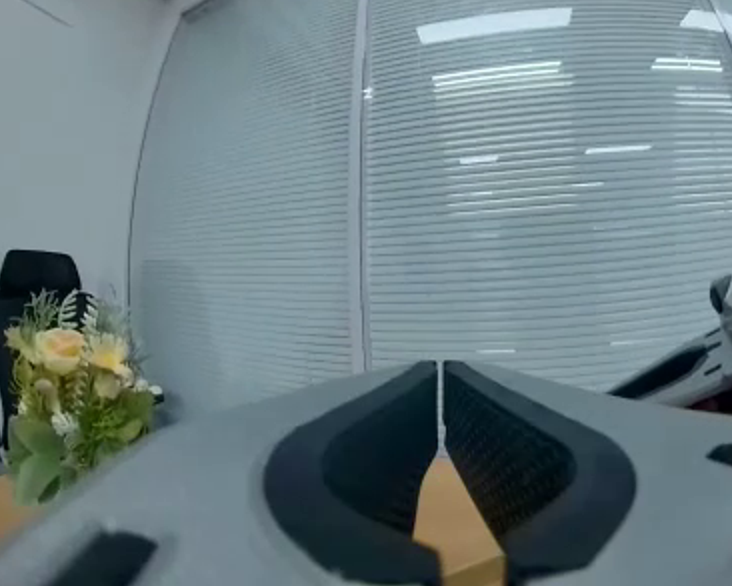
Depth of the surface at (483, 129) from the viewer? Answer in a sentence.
The distance from the camera to the surface at (483, 129) is 601 millimeters.
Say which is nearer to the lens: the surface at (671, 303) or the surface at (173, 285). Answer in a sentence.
When the surface at (671, 303) and the surface at (173, 285) are compared by distance to the camera, the closer is the surface at (671, 303).
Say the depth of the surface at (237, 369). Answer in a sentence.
The z-distance from the camera to the surface at (237, 369) is 964 millimeters.
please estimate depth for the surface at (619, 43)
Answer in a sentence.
Measured from the camera, the surface at (619, 43) is 417 millimeters away.
